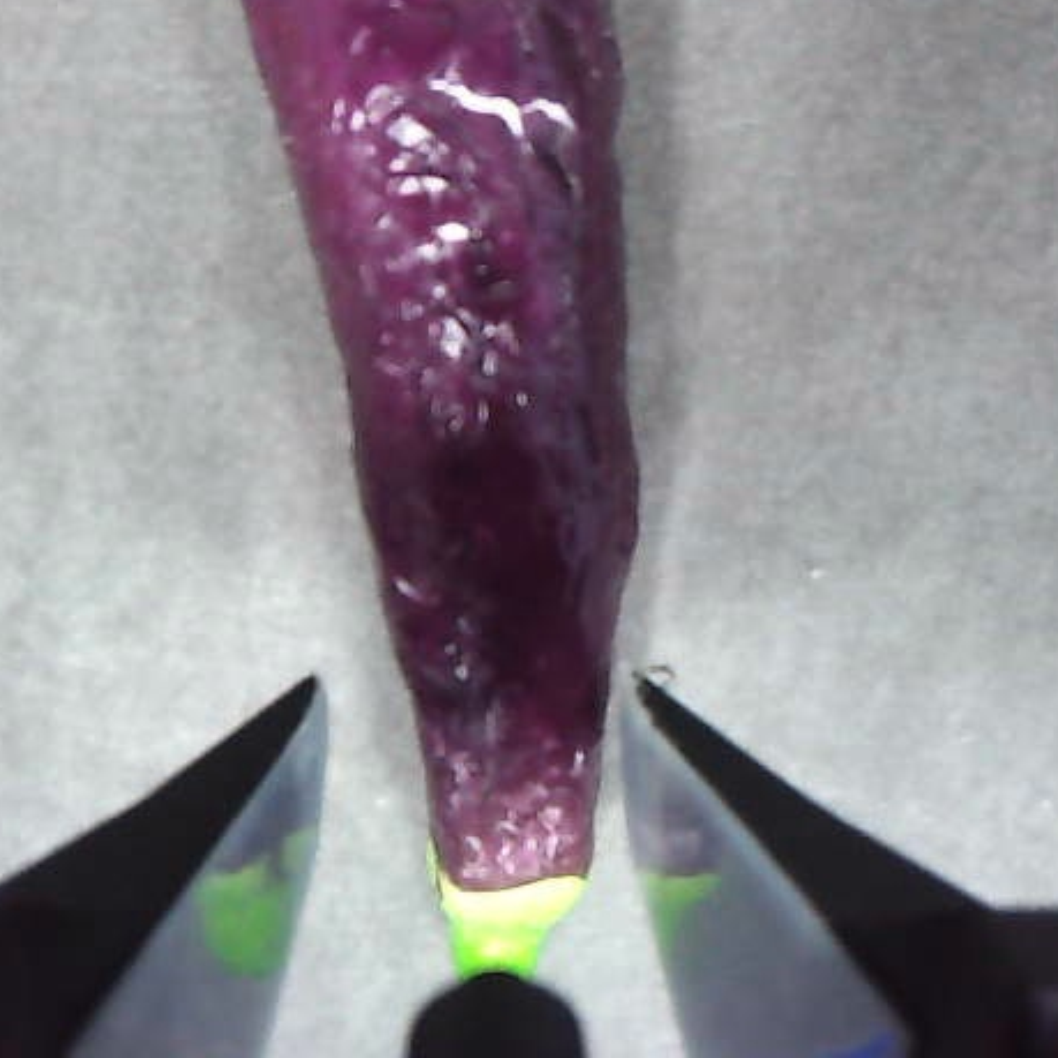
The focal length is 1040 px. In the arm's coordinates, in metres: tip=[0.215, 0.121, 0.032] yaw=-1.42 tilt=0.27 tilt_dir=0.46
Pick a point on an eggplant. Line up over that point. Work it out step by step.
Eggplant: at (446, 84)
Going straight down, the gripper lands at: (481, 702)
Offset right in the image: about -0.003 m
Offset up in the image: about 0.069 m
Image right, in the arm's axes = (cos(yaw), sin(yaw)) = (cos(-1.42), sin(-1.42)) = (0.150, -0.989)
Image up, in the arm's axes = (-sin(yaw), cos(yaw)) = (0.989, 0.150)
Move = offset right * image right + offset up * image up = -0.003 * (0.150, -0.989) + 0.069 * (0.989, 0.150) = (0.068, 0.013) m
New position = tip + move = (0.215, 0.121) + (0.068, 0.013) = (0.283, 0.134) m
Distance to move = sqrt(0.068^2 + 0.013^2) = 0.069 m
Already lined up (within 0.02 m)? 0.069 >= 0.02, so no
